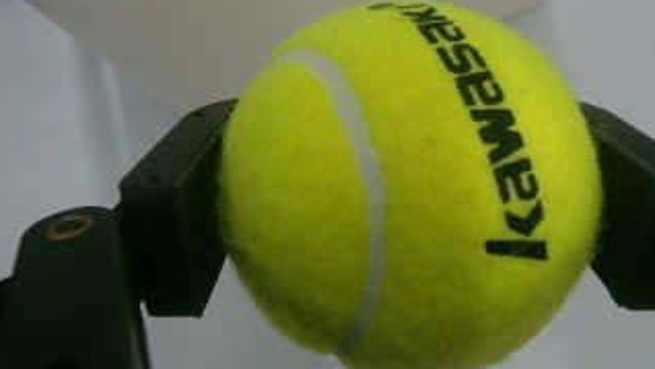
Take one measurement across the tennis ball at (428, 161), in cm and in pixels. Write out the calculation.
Real size ≈ 6.3 cm
Edge pixels: (296, 338), (520, 40)
Size in the image = √((520 - 296)² + (338 - 40)²) = 373 px
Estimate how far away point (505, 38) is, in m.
0.08
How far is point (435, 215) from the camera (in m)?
0.06
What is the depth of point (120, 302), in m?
0.06
